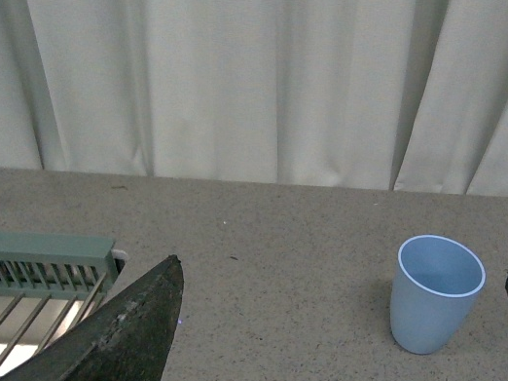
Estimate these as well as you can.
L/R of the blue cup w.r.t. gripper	right
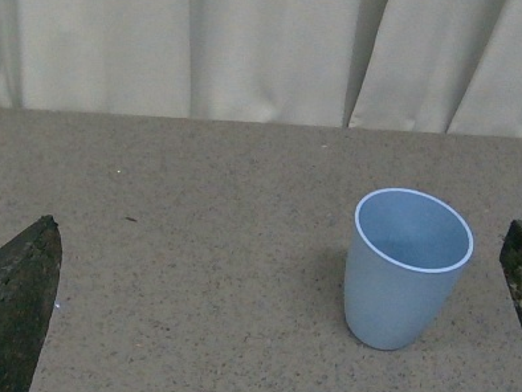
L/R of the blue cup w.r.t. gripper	right
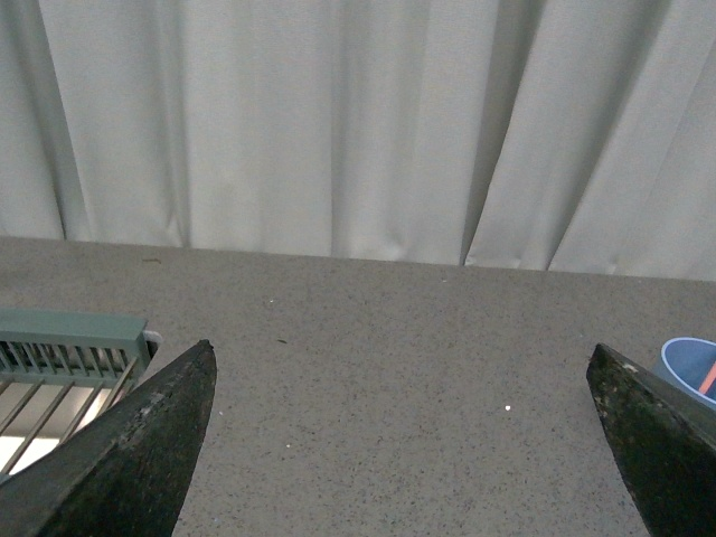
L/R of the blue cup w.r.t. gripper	right
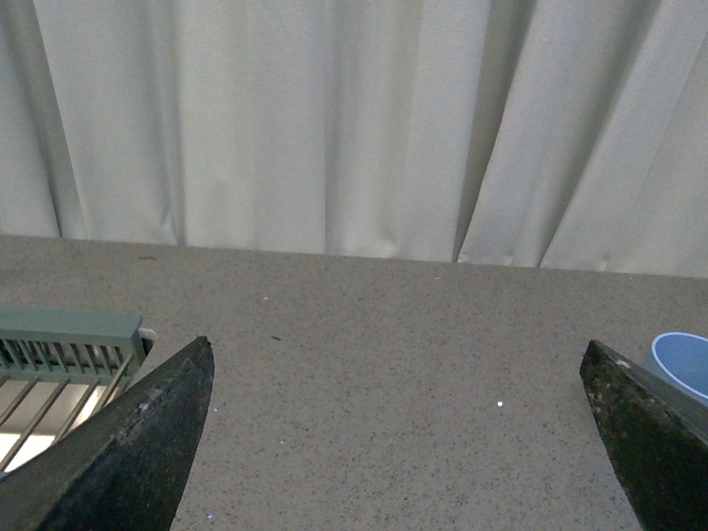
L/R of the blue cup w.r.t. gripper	right
